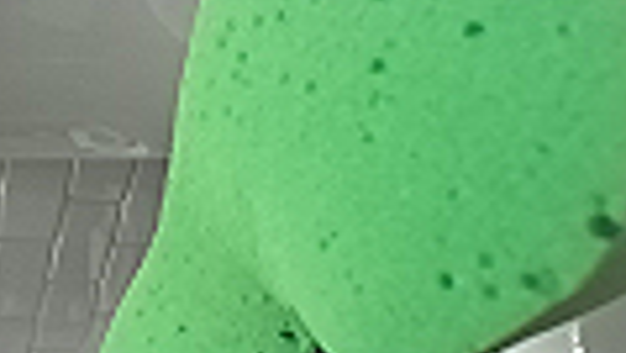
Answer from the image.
How far from the camera would you say the spot at (28, 324) is? (in mm) Roughly is fine. Don't use digits. -> six hundred ninety millimetres
Order the spot at (55, 229) and the spot at (97, 313) by distance to the camera: which is closest? -> the spot at (55, 229)
What's the z-distance of the spot at (71, 202) from the camera? (in mm) Roughly is fine. Don't use digits. -> six hundred ten millimetres
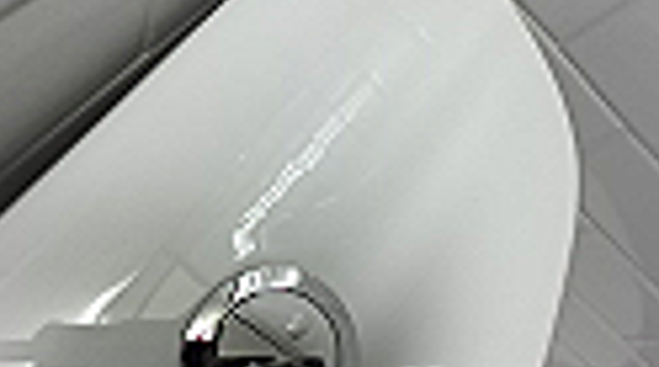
How far from the camera would you say the spot at (406, 7) is? (in mm) Roughly is fine. Don't use digits. -> two hundred twenty-nine millimetres
Order the button seen at (268, 353) and the spot at (619, 236) by distance to the camera: which is closest? -> the button seen at (268, 353)
What's the z-distance of the spot at (395, 109) from the camera? (in mm) Roughly is fine. Don't use digits. -> two hundred thirteen millimetres
